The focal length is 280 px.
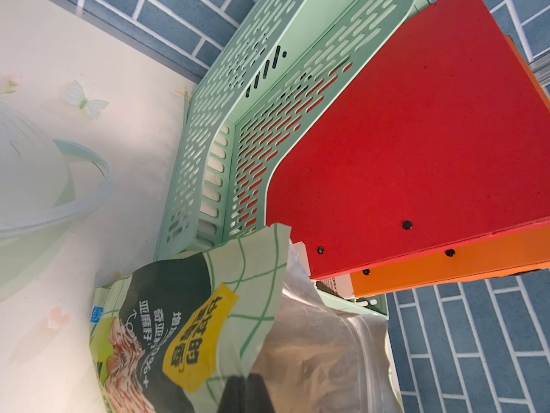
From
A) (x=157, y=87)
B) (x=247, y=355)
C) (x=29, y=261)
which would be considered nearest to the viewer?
(x=247, y=355)

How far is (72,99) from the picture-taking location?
0.30 metres

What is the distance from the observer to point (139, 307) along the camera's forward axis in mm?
160

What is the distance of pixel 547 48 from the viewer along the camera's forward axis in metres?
0.52

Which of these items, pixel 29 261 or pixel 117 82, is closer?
pixel 29 261

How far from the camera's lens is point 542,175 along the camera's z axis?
0.739 feet

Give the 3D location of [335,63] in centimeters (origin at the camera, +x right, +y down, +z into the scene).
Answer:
(6.1, -14.0, 31.4)

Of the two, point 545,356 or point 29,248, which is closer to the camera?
point 29,248

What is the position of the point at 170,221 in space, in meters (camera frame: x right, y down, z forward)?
(-0.116, 0.016, 0.302)

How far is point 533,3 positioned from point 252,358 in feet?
1.94

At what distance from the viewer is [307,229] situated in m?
0.33

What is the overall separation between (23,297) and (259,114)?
1.079 feet

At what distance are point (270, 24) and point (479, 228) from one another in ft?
0.80

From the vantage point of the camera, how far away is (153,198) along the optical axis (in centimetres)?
32.3

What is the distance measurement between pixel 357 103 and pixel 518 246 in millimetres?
197

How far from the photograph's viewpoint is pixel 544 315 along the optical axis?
1.581 ft

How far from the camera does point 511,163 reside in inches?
9.34

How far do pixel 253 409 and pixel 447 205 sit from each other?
0.786 feet

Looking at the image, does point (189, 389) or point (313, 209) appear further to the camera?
point (313, 209)

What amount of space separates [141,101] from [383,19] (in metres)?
0.28

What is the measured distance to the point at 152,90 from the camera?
1.238 ft

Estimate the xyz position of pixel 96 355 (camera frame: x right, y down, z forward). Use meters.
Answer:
(-0.140, 0.109, 0.205)

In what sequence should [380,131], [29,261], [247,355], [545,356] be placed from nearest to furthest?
[247,355]
[29,261]
[380,131]
[545,356]
